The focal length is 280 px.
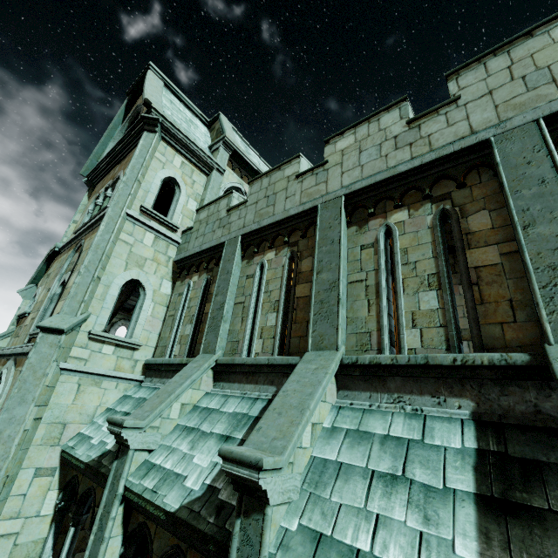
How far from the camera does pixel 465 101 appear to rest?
16.8 feet

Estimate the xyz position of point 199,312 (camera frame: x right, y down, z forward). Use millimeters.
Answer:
(-2346, 987, 8203)

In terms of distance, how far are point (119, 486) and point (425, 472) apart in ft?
15.7

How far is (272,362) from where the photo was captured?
5523mm

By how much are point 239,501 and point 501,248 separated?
480cm

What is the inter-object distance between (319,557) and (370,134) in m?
7.23

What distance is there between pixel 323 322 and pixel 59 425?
7051mm

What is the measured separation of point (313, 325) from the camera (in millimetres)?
5191

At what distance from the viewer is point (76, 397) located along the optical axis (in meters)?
7.23

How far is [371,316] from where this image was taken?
190 inches

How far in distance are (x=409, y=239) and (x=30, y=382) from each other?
8.70m

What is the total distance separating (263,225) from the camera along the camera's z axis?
746 cm

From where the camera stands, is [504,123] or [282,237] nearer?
[504,123]

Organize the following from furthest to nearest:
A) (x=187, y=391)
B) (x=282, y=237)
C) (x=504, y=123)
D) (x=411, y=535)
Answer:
1. (x=282, y=237)
2. (x=187, y=391)
3. (x=504, y=123)
4. (x=411, y=535)

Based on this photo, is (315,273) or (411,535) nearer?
(411,535)

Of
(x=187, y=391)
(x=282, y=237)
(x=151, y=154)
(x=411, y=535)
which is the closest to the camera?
(x=411, y=535)

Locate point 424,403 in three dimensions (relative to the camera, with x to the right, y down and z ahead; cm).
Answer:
(199, 170, 382)

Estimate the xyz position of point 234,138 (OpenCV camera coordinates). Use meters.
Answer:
(-2.20, -6.90, 13.68)

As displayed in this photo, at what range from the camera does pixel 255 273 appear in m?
7.19

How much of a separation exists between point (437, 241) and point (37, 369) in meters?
8.90

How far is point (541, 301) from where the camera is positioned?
10.9ft

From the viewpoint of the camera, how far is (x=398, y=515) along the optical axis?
2758mm

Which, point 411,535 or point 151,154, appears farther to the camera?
point 151,154
